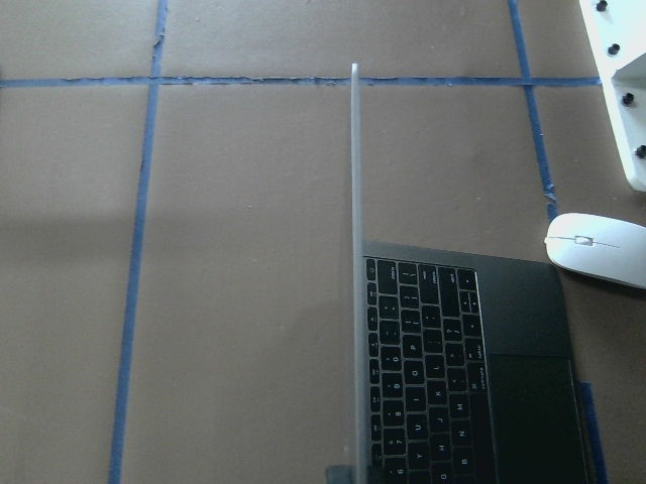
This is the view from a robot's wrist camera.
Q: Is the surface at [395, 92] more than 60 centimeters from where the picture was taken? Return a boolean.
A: false
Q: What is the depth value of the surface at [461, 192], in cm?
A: Close to 45.8 centimeters.
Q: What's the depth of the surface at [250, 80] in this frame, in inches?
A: Estimated at 19.5 inches.
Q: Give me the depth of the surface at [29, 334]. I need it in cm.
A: About 41.4 centimeters.
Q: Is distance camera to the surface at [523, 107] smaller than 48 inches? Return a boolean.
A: true
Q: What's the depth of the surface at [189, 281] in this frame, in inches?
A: 16.9 inches from the camera.
